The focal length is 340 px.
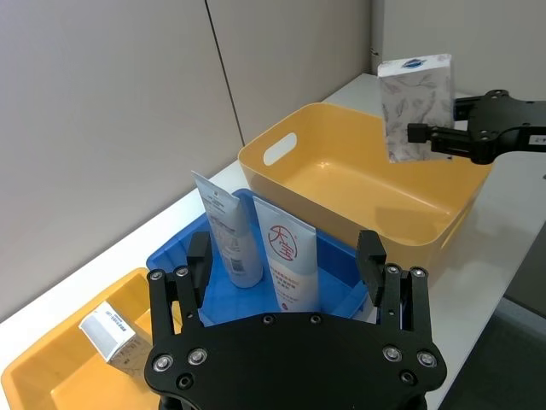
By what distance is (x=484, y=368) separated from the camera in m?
0.969

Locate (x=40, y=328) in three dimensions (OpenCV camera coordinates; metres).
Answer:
(-0.320, 0.169, 0.458)

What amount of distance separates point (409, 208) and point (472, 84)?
0.436 m

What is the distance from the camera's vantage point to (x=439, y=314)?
41.4cm

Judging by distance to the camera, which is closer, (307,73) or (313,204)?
(313,204)

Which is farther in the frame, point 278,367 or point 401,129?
point 401,129

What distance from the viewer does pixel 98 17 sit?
1.311 feet

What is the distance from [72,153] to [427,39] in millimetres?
771

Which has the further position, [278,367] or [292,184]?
[292,184]

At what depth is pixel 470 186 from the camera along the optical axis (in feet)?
1.492

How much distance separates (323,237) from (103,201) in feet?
1.113

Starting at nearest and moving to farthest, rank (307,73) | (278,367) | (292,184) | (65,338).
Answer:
(278,367) < (65,338) < (292,184) < (307,73)

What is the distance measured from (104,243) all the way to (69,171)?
0.146 metres

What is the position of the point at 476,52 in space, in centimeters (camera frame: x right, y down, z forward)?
(44.1, -33.0, 71.6)

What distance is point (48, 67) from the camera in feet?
1.249

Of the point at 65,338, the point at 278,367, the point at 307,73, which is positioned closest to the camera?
the point at 278,367

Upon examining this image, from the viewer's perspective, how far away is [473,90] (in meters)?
0.765

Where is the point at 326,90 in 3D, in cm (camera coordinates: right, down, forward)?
(13.7, -29.2, 84.4)

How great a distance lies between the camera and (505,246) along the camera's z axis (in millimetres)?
473

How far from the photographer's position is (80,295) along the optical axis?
0.492 m

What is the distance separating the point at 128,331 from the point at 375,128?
1.393 feet

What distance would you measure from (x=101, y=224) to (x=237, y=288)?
9.60 inches

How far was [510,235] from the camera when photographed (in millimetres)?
484
